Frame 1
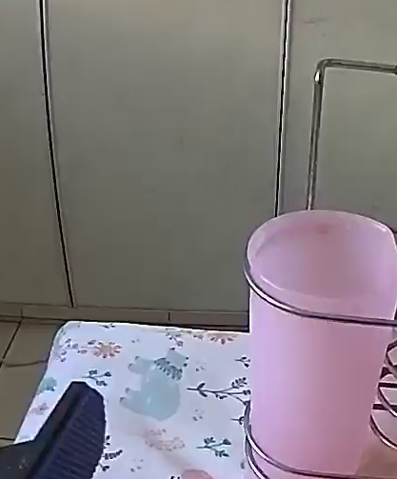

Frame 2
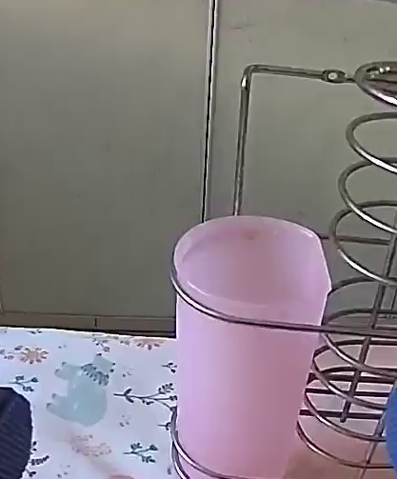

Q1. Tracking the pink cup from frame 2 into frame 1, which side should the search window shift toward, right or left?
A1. right

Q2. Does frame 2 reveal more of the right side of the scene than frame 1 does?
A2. yes

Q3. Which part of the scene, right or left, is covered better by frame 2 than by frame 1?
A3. right

